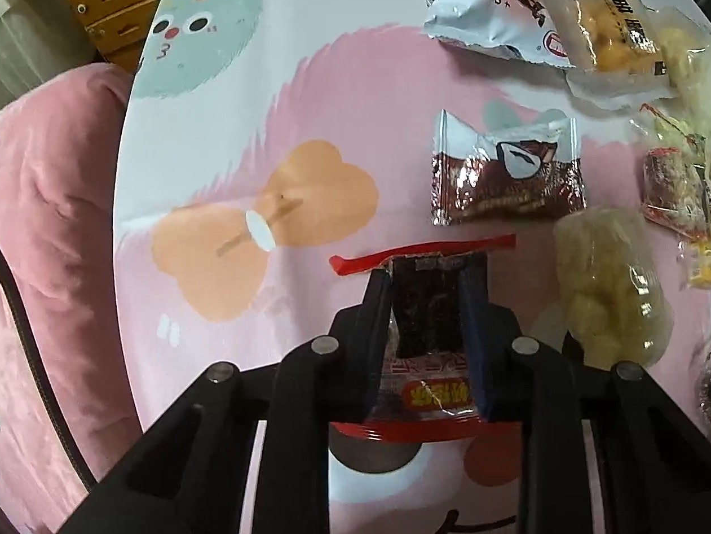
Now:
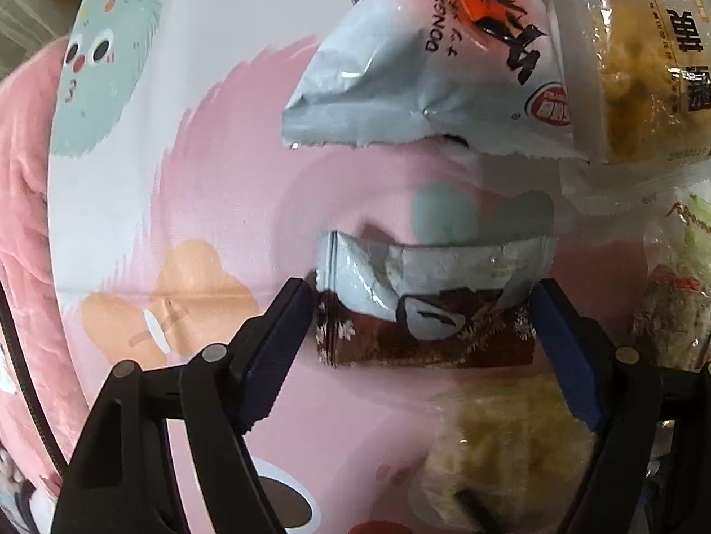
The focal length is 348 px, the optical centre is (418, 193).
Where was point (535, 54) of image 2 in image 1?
[542, 15]
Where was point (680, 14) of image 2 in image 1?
out of view
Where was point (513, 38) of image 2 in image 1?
[531, 6]
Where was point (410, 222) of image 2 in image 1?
[483, 122]
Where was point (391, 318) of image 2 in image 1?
[494, 157]
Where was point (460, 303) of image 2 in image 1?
[534, 148]
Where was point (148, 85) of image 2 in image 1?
[259, 44]
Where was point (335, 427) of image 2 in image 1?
hidden
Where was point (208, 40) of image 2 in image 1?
[313, 20]
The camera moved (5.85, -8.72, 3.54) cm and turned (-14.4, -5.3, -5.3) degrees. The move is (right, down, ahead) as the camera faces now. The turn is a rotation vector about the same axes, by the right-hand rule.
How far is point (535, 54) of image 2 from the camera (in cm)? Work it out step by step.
In image 1: (542, 15)
Lens distortion: too large to triangulate
Depth by eye ≈ 9.5 cm
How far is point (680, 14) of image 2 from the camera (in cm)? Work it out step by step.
In image 1: out of view, so can't triangulate
Depth by eye ≈ 8.8 cm
